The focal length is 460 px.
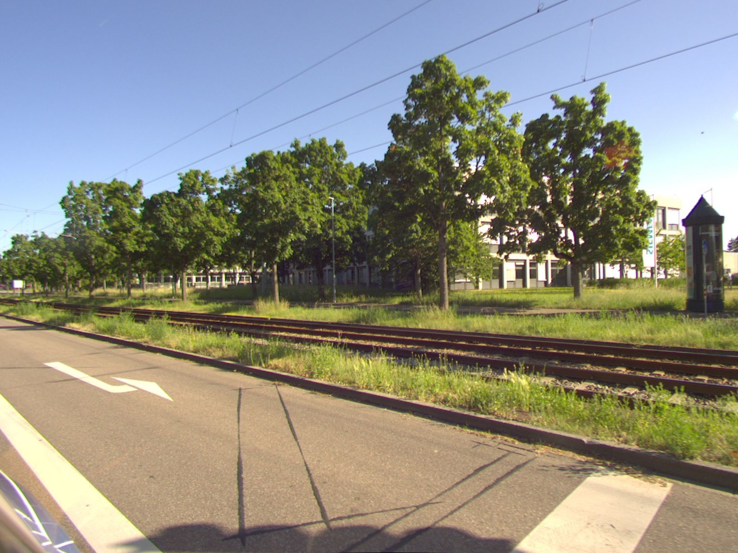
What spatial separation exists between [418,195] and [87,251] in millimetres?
46615

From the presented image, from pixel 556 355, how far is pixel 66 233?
53.7m

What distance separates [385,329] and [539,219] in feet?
48.9

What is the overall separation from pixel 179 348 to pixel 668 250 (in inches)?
1837

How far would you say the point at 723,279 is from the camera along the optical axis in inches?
805

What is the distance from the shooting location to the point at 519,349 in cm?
1011

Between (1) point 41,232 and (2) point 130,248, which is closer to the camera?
(2) point 130,248

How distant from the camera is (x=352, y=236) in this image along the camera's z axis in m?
42.3

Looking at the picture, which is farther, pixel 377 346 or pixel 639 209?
pixel 639 209

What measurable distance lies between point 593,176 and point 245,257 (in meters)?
36.4

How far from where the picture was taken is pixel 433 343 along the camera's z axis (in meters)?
11.8

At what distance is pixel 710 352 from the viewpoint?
31.1 ft

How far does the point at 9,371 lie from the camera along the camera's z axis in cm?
852

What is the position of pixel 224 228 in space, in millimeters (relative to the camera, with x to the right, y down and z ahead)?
(-9859, -3190, 32056)

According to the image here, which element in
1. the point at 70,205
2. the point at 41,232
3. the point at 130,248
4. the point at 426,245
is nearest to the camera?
the point at 426,245

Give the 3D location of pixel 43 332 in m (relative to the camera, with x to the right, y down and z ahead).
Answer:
(-11.00, 1.85, 16.17)

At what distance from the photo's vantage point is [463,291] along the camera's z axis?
1873 inches

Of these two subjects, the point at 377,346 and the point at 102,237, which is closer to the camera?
the point at 377,346

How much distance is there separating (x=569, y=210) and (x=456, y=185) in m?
13.9

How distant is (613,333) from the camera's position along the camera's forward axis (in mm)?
11445

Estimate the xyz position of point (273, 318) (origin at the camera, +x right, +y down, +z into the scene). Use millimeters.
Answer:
(-4393, 1880, 21626)

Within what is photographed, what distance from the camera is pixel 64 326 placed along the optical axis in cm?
1718

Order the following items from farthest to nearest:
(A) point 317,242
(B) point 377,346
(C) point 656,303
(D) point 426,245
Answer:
(A) point 317,242 → (D) point 426,245 → (C) point 656,303 → (B) point 377,346
